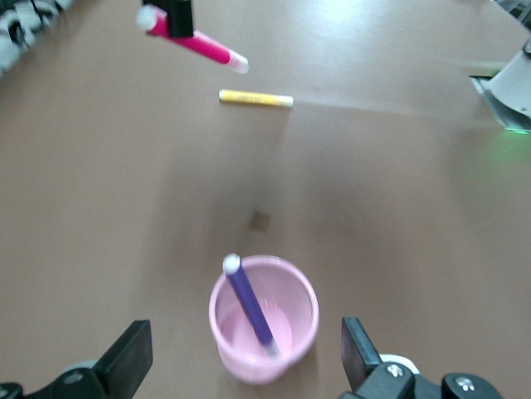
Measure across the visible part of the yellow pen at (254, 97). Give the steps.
True size ≈ 13.7 cm
Opposite edges: (219, 95), (293, 101)
Size in pixels = √((293 - 219)² + (101 - 95)²) = 74 px
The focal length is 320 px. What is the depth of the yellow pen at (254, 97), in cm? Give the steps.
Depth = focal length · true size / size in pixels = 320 · 13.7 / 74 = 59.2 cm
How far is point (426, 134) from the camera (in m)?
0.596
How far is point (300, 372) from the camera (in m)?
0.328
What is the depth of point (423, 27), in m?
0.895
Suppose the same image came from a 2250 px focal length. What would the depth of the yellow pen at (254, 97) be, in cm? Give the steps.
Depth = focal length · true size / size in pixels = 2250 · 13.7 / 74 = 416.6 cm
